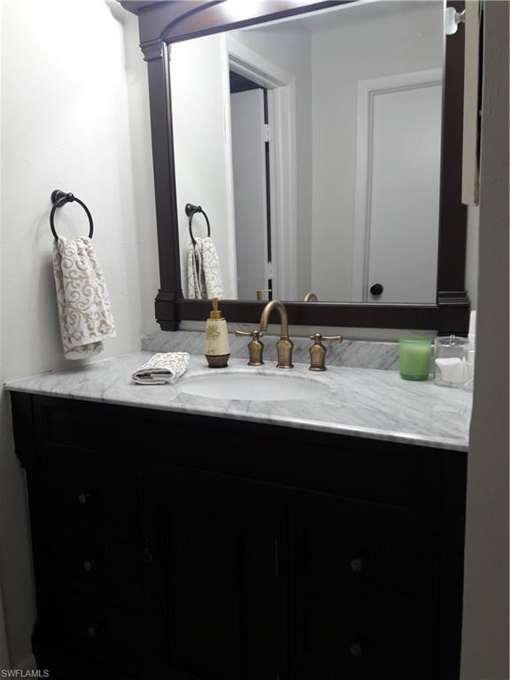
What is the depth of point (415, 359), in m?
1.463
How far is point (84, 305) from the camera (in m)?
1.570
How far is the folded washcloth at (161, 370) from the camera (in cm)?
158.7
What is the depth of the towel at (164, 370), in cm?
158.7
